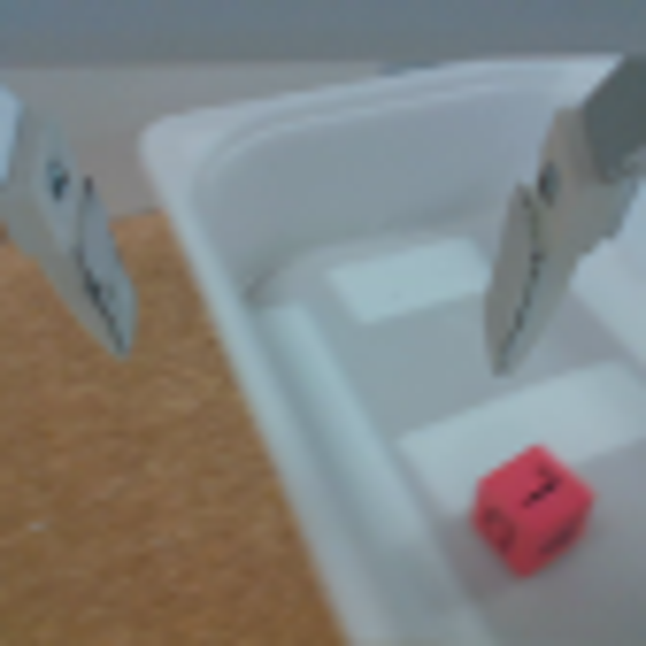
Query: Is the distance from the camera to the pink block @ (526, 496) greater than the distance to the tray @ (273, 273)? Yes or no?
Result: no
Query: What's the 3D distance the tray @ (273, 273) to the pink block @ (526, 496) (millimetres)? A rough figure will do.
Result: 220 mm
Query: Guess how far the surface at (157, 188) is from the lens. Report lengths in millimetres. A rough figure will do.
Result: 403 mm
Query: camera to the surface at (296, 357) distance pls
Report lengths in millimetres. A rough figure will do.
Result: 453 mm
